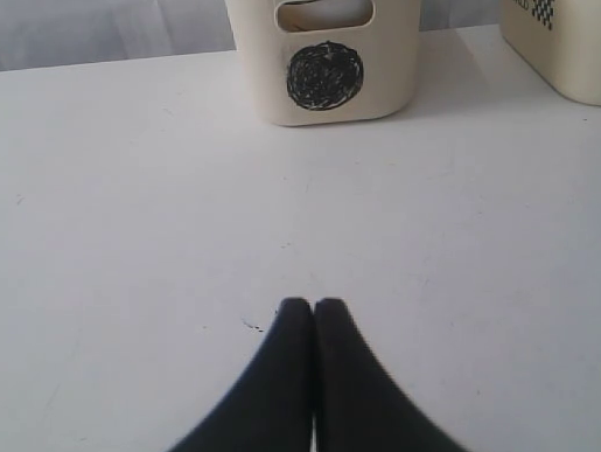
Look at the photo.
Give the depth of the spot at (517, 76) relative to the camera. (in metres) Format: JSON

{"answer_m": 0.568}

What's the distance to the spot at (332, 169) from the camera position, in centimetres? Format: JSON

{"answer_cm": 46.5}

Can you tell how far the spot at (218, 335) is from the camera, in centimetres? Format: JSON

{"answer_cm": 33.6}

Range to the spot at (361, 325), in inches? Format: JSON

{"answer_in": 13.0}

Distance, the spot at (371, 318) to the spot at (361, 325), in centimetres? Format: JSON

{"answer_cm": 0.8}

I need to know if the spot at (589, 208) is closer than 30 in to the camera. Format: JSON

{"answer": true}

